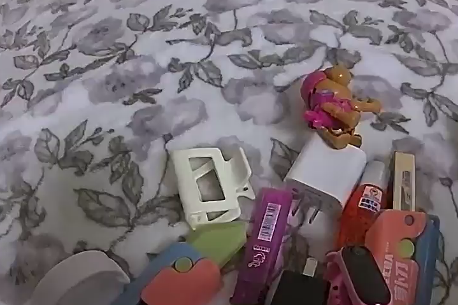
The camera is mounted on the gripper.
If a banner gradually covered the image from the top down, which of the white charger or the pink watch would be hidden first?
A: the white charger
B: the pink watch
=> A
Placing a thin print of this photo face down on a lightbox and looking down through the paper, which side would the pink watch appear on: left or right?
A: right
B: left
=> B
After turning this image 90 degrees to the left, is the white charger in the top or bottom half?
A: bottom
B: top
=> B
